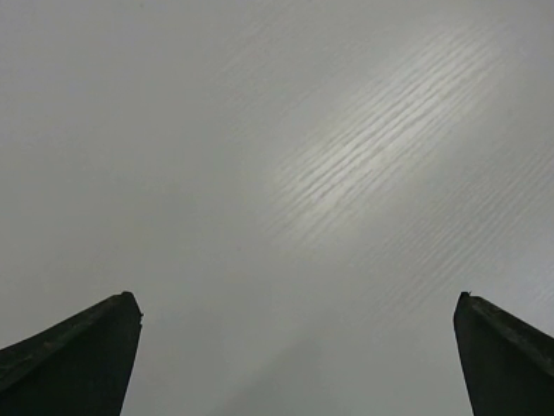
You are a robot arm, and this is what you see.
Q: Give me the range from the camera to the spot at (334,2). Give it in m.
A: roughly 0.358 m
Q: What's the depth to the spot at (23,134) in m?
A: roughly 0.345 m
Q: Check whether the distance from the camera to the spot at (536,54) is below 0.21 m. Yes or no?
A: no
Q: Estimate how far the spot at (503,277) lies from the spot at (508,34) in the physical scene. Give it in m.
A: roughly 0.160 m
